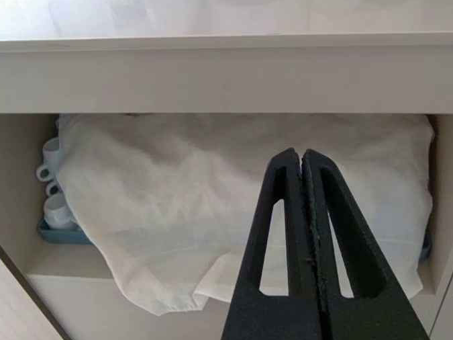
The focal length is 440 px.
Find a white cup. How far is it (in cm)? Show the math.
Location: (58, 215)
Endpoints: (50, 197), (64, 229)
Apparent size = √((64 − 50)² + (229 − 197)²) = 35 px
True size ≈ 7.2 cm
Depth = focal length × true size / apparent size = 440 × 7.2 / 35 = 90.5 cm
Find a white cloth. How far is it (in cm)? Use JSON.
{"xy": [160, 177], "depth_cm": 81.5}
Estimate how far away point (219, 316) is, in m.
0.90
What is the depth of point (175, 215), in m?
0.83
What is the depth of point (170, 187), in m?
0.81
